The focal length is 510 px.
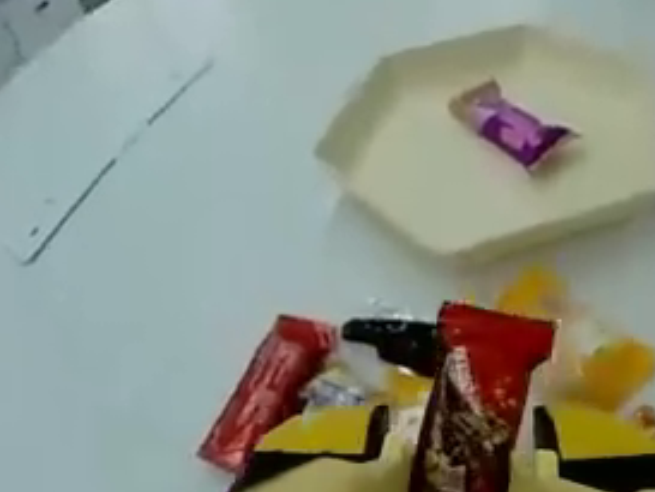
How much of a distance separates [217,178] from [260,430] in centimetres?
20.5

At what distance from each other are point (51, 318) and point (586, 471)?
0.351 meters

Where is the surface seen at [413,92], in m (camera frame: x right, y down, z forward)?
(0.060, -0.110, 0.349)

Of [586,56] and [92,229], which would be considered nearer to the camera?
[586,56]

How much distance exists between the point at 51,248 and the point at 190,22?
0.401m

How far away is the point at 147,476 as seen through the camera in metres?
0.227

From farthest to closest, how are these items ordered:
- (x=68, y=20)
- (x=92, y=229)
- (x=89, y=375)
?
1. (x=68, y=20)
2. (x=92, y=229)
3. (x=89, y=375)

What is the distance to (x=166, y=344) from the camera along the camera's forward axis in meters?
0.278

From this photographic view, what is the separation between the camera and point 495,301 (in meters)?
0.228

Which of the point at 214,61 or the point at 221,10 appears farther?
the point at 221,10

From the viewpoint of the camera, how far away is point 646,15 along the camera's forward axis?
35.2 cm

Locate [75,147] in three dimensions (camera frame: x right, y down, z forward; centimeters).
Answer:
(-27.6, -9.3, 48.9)

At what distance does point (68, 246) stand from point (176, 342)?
0.548ft

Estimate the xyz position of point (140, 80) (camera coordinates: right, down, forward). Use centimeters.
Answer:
(-23.1, -18.4, 55.2)

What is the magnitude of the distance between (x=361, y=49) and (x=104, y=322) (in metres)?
0.316

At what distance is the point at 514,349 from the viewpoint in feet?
0.459

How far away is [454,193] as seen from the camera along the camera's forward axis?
27.7 cm

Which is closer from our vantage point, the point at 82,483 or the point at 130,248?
the point at 82,483

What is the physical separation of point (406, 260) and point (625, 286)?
112mm

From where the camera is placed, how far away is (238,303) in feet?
0.921

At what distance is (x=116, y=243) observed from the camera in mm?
354

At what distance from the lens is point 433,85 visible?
34.8 cm

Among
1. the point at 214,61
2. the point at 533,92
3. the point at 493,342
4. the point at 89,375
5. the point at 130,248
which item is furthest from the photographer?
the point at 214,61
